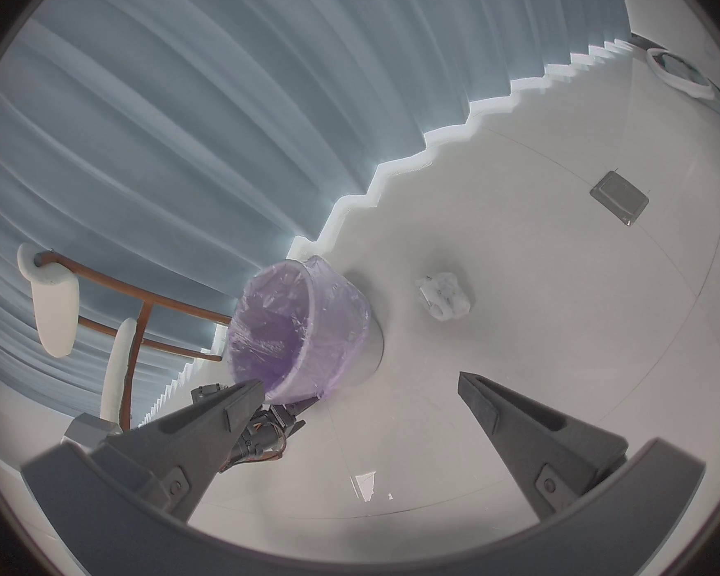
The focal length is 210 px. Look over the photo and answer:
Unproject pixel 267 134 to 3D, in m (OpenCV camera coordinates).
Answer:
(-0.250, -0.409, 0.460)

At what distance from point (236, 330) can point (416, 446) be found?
407 mm

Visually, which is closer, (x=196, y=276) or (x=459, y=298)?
(x=459, y=298)

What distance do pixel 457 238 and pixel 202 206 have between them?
0.693 meters

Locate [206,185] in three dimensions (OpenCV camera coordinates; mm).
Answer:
(-445, -290, 490)

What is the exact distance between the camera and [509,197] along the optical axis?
15.94 inches

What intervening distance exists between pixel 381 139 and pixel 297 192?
311 mm

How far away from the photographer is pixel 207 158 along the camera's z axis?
0.393m

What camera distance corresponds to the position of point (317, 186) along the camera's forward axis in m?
0.645

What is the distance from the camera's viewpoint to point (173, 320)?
0.684 meters

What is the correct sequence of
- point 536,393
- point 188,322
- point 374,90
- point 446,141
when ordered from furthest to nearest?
point 188,322 > point 446,141 > point 374,90 > point 536,393

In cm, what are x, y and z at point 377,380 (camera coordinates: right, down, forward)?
(3.8, 19.9, 43.6)

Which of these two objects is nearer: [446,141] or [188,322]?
[446,141]

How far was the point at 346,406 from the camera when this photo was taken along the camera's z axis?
1.498 feet

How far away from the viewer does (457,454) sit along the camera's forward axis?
31.3 centimetres

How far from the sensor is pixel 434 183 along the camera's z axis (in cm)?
53.9

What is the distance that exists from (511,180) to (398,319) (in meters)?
0.441

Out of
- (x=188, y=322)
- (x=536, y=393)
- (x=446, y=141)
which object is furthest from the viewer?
(x=188, y=322)

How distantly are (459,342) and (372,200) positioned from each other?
19.51 inches

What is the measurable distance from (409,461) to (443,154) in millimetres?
806

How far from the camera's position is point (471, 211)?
0.447 m

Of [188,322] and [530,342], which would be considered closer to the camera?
[530,342]

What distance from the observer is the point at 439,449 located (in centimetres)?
33.2
